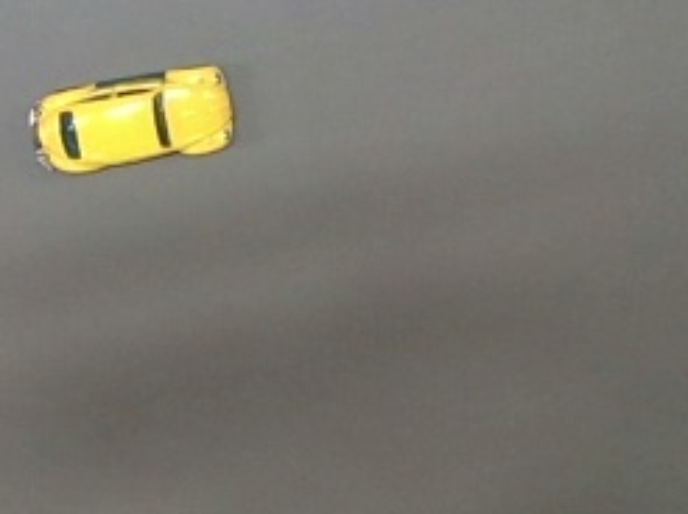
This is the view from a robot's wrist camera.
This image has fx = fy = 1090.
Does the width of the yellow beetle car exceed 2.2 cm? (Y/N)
Y.
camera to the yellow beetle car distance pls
57.7 cm.
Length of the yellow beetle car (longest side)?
10.7 cm.
